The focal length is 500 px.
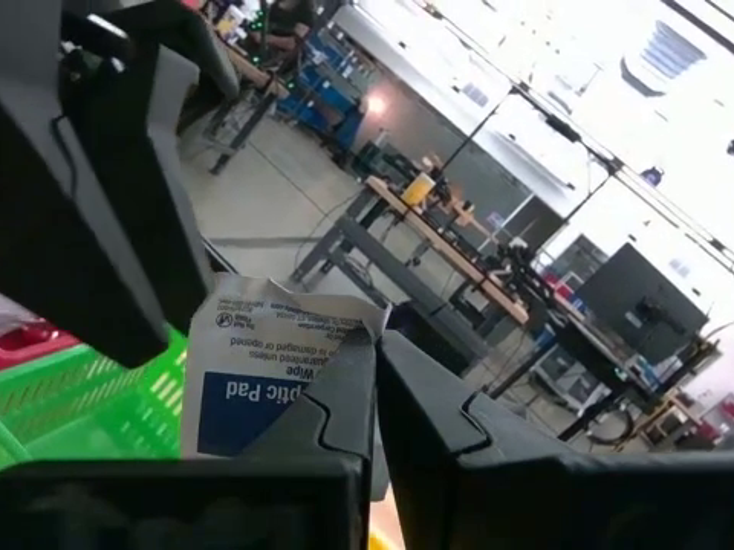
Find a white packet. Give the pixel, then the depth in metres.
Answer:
(266, 372), 0.105 metres

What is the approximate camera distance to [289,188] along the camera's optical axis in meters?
4.505

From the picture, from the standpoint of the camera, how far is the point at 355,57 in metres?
4.595

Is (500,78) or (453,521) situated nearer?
(453,521)

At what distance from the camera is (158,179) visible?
0.421ft

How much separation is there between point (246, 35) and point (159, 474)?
3557 millimetres

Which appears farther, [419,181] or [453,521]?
[419,181]

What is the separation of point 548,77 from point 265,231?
8.307 feet

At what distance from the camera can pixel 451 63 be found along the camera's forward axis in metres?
4.338

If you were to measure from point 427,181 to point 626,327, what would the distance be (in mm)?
1398

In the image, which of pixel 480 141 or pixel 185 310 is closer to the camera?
pixel 185 310

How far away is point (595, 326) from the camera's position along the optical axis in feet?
9.729

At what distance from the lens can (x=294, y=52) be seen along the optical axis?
3464 millimetres

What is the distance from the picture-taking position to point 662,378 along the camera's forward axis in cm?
281.0

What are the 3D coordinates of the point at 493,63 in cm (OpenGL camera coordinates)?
(102.4, 173.0, -408.9)

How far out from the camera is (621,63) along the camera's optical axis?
3.685 metres

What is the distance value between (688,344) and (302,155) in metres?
3.429

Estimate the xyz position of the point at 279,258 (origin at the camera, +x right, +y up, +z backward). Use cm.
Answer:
(-58.5, 10.7, -325.8)
